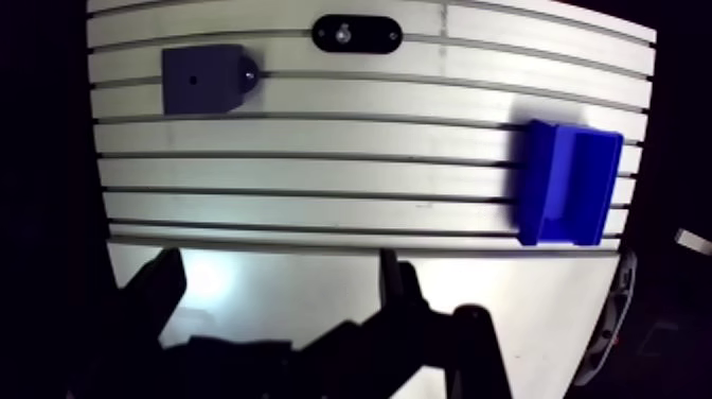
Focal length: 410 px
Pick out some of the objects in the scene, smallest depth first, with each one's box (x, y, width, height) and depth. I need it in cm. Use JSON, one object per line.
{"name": "black oval plate", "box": [312, 15, 91, 39], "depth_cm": 43.3}
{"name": "blue plastic bin", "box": [516, 121, 107, 124], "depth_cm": 50.8}

